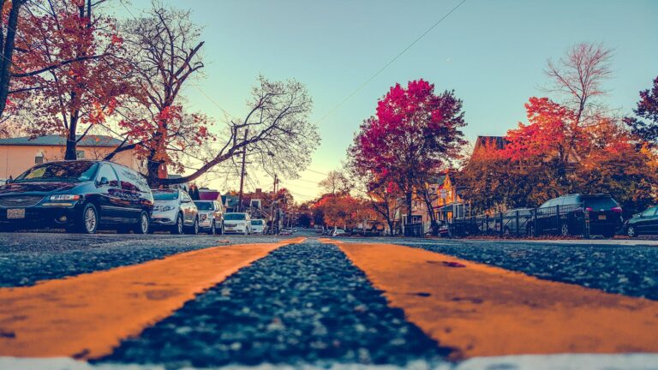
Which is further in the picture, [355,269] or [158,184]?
[158,184]

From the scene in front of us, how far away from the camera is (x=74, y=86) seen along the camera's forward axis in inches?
545

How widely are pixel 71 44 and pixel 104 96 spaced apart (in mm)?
1850

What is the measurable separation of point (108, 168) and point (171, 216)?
16.1 feet

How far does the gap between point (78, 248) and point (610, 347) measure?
4.00 m

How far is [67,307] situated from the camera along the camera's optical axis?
95cm

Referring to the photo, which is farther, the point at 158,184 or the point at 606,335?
the point at 158,184

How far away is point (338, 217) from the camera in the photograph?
70.7 metres

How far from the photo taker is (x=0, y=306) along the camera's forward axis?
100 cm

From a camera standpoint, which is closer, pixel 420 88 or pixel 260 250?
pixel 260 250

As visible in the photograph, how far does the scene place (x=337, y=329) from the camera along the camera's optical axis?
0.81 m

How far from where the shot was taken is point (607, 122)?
24.8 metres

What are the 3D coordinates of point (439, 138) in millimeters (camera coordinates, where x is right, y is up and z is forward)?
(7359, 3121, 28375)

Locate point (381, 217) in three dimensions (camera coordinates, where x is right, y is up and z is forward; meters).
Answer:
(7.39, -4.50, 59.50)

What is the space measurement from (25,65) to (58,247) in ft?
41.8

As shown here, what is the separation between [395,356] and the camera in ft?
2.20

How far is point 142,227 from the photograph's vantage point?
1292cm

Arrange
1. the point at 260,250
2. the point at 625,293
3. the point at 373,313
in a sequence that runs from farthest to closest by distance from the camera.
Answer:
the point at 260,250 > the point at 625,293 > the point at 373,313

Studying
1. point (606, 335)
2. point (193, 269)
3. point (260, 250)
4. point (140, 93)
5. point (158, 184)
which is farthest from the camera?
point (158, 184)

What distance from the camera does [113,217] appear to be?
10977 millimetres

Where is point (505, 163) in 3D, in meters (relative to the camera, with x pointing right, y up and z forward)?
(10.90, 1.35, 26.14)

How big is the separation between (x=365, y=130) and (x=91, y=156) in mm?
33709

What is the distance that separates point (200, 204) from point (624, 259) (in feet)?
69.1
